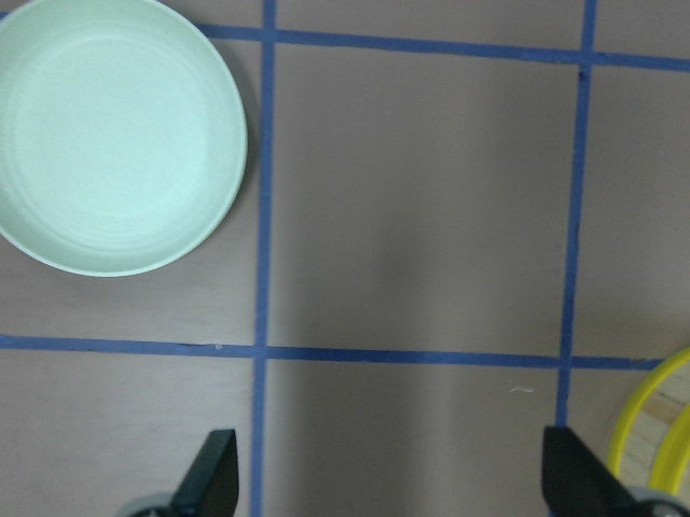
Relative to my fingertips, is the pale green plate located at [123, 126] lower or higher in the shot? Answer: higher
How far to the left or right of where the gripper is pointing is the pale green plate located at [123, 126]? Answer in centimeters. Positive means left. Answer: +17.9
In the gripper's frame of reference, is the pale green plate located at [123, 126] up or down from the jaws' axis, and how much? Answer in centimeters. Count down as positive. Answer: -13.4
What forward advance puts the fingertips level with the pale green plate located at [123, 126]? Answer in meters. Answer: 0.224
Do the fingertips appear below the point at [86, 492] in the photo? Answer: no
